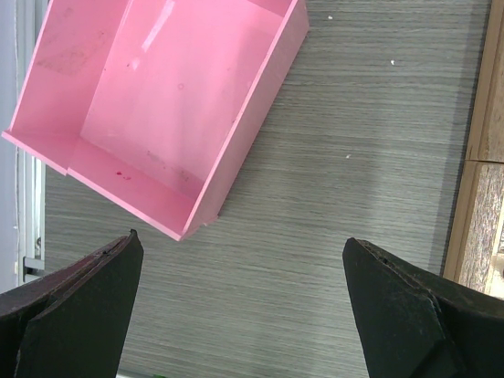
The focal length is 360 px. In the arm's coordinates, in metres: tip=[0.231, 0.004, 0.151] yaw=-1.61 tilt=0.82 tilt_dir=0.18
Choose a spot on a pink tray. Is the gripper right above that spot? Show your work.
Pink tray: pixel (155, 78)
Going straight down, the gripper lands at: (286, 211)
Offset right in the image: about -0.107 m
Offset up in the image: about 0.108 m
Image right, in the arm's axes = (cos(yaw), sin(yaw)) = (cos(-1.61), sin(-1.61)) = (-0.039, -0.999)
Image up, in the arm's axes = (-sin(yaw), cos(yaw)) = (0.999, -0.039)
Move = offset right * image right + offset up * image up = -0.107 * (-0.039, -0.999) + 0.108 * (0.999, -0.039) = (0.112, 0.103) m
Goal = tip + move = (0.231, 0.004) + (0.112, 0.103) = (0.343, 0.107) m
Distance to move = sqrt(0.112^2 + 0.103^2) = 0.152 m
Lined up (within 0.02 m)? 0.152 >= 0.02, so no
